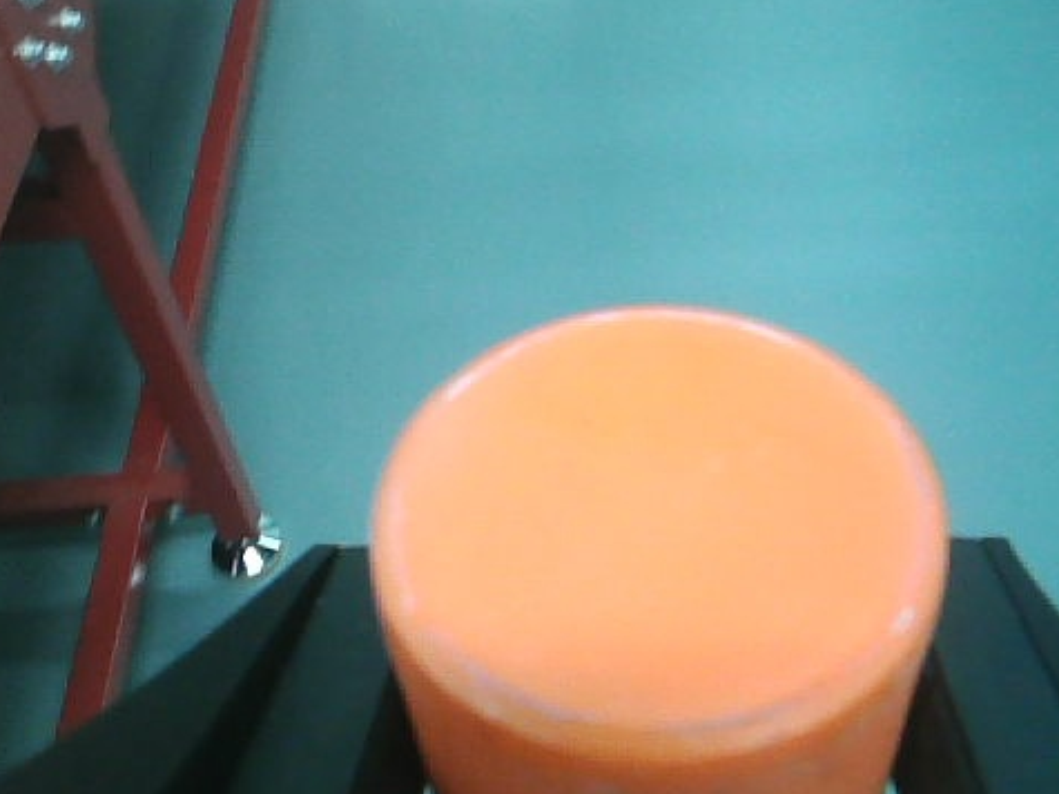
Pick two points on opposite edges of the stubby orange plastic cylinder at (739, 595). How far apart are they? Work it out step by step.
Real size ≈ 4.8 cm
Endpoints: (375, 595), (941, 595)
Size in the image = 941 − 375 = 566 px
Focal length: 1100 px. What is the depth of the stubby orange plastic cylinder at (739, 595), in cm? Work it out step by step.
Depth = focal length × real size / size in the image = 1100 × 4.8 / 566 = 9.3 cm
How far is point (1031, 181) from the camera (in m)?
1.771
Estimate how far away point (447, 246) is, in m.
1.625
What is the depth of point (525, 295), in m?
1.569
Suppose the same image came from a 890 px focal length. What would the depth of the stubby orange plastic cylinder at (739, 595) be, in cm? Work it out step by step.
Depth = focal length × real size / size in the image = 890 × 4.8 / 566 = 7.5 cm
